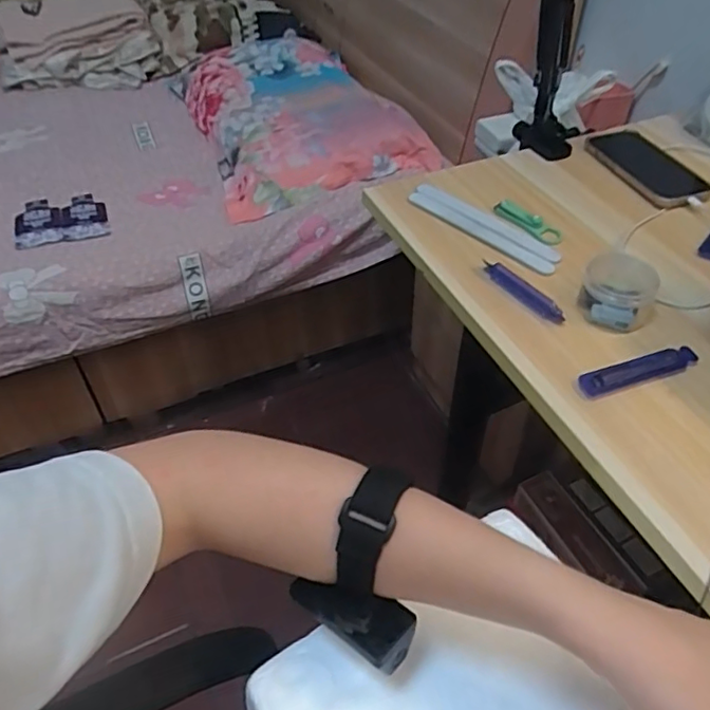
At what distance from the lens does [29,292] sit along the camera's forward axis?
0.98 m

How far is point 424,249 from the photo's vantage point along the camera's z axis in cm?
58.1

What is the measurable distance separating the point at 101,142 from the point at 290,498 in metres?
1.22

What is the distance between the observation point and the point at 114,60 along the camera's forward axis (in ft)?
4.89

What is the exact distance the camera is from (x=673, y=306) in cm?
51.6

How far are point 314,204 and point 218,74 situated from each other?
1.564 feet

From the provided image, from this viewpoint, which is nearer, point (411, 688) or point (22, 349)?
point (411, 688)

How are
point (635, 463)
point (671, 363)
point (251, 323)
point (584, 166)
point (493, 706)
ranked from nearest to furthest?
1. point (493, 706)
2. point (635, 463)
3. point (671, 363)
4. point (584, 166)
5. point (251, 323)

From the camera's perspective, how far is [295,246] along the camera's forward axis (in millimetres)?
1123

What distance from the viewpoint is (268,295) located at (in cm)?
114.9

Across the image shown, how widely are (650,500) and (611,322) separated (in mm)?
158

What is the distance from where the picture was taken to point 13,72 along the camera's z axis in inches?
56.50

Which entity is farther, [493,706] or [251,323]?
[251,323]

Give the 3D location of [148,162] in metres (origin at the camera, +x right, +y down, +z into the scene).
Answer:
(-0.434, -0.408, 1.305)

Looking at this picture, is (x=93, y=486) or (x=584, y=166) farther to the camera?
(x=584, y=166)

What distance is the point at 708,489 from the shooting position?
39.9 cm

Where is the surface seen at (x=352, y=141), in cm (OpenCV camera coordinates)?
(-0.4, -42.0, 119.0)

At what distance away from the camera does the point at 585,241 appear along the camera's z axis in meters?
0.58

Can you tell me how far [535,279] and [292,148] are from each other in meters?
0.76

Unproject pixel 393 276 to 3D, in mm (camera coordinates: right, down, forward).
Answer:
(79, -159, 1224)

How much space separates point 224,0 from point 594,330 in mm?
1571

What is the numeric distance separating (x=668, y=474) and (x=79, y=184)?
1.15 m

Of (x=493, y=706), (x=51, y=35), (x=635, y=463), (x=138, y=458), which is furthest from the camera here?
(x=51, y=35)
